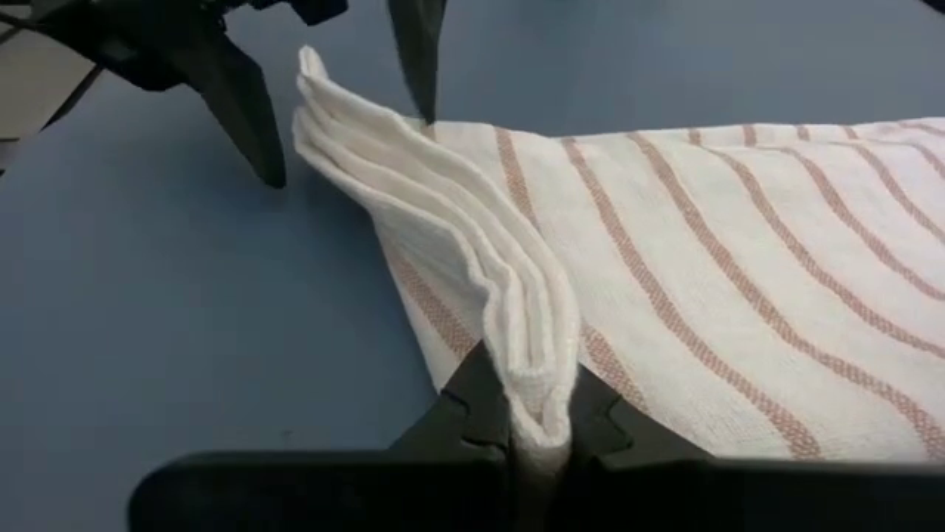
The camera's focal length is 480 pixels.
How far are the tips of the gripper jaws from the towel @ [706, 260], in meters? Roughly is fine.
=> 0.10
